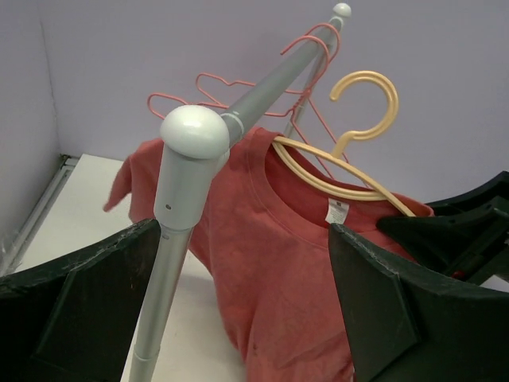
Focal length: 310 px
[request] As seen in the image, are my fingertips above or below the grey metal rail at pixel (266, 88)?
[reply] below
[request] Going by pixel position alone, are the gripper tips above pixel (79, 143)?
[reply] no
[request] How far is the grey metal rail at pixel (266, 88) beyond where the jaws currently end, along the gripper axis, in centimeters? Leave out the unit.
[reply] 11.9
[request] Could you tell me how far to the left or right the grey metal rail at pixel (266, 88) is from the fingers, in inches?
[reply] 0.5 to the right
